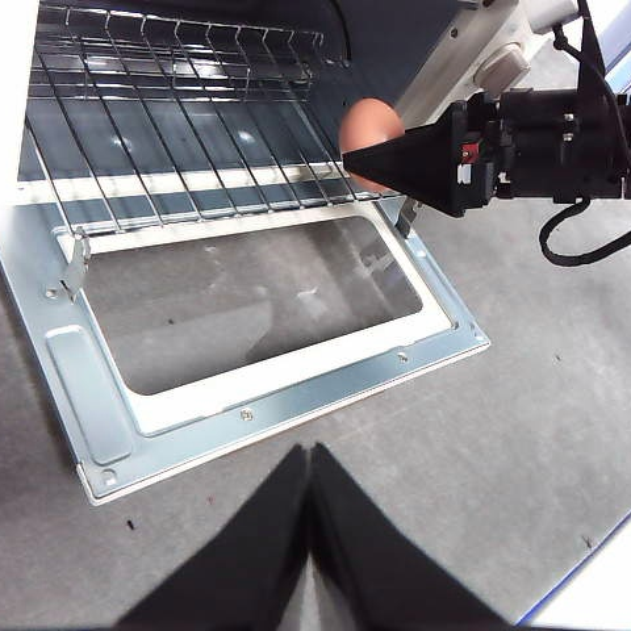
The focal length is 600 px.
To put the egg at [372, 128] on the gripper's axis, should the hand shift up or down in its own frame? Up.
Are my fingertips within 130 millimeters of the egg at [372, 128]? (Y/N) N.
